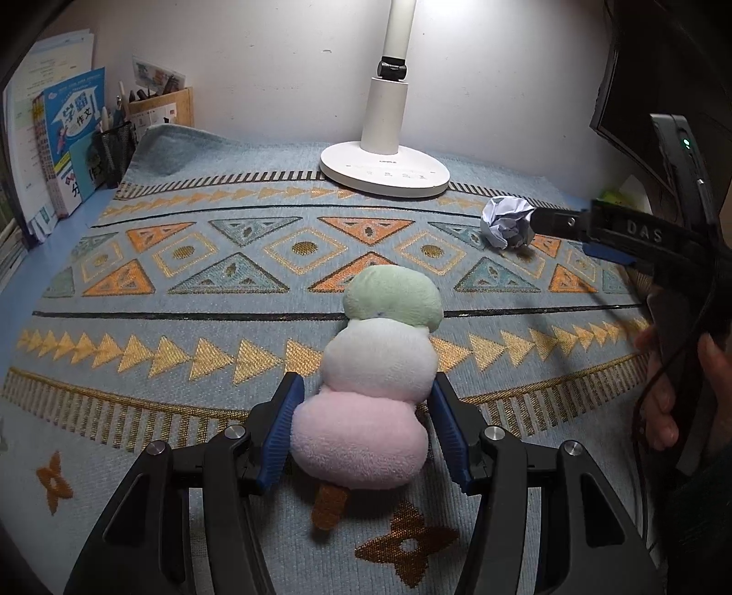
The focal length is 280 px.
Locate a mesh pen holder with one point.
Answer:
[112, 149]

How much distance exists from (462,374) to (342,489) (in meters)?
0.090

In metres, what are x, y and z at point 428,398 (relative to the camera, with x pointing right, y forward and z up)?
(0.028, 0.111, -0.039)

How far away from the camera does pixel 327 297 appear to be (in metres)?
0.171

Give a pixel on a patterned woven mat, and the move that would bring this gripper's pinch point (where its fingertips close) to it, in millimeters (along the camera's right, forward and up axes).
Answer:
(192, 348), offset (-94, 4, 11)

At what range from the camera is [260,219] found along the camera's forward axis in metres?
0.220

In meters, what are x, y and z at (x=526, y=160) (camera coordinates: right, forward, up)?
(0.291, 0.390, 0.258)

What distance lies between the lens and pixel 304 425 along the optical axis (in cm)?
9.1

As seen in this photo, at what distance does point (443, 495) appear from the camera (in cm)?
10.1

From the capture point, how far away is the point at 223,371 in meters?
0.129

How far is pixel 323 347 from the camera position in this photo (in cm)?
14.7

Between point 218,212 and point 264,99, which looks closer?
point 218,212

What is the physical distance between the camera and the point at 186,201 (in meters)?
0.236

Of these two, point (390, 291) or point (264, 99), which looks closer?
point (390, 291)

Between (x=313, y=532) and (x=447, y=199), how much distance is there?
30.9 centimetres

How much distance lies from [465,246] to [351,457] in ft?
0.648

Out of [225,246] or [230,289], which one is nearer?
[230,289]

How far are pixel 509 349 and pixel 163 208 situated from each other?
333mm

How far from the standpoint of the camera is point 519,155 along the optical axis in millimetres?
385
